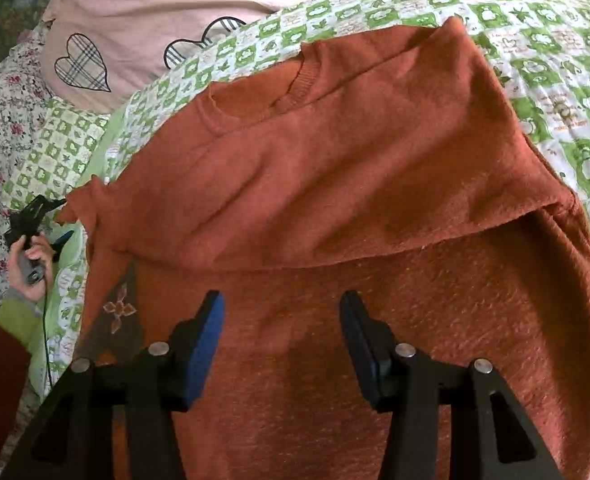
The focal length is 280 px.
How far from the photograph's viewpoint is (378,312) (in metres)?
0.129

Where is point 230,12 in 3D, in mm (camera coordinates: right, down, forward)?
(-104, -383, 343)

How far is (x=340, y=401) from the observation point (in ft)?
0.374

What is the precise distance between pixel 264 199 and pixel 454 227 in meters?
0.136

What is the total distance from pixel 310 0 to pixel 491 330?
457mm

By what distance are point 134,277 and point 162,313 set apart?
72 mm

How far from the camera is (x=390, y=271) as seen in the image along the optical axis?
13.7 centimetres

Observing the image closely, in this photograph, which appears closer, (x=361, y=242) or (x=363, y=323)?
(x=363, y=323)

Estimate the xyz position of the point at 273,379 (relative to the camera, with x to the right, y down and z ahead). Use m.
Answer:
(-0.011, 0.077, 0.140)

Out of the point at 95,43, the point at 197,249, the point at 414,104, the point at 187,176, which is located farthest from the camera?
the point at 95,43

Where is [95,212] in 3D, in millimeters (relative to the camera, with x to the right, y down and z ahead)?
(-317, -40, 359)

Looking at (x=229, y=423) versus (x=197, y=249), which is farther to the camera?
(x=197, y=249)

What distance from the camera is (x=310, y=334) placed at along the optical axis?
143mm

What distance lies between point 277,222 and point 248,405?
122mm

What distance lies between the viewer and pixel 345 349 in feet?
0.420

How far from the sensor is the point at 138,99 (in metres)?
0.488

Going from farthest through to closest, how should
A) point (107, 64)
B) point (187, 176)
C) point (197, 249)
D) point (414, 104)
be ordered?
point (107, 64)
point (187, 176)
point (197, 249)
point (414, 104)

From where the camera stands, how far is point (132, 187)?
13.03 inches

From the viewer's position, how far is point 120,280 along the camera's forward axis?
10.12 inches

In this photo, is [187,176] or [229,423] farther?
[187,176]

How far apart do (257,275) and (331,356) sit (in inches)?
2.96

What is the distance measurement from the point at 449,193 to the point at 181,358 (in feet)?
0.462

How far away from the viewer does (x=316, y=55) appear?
0.804 feet
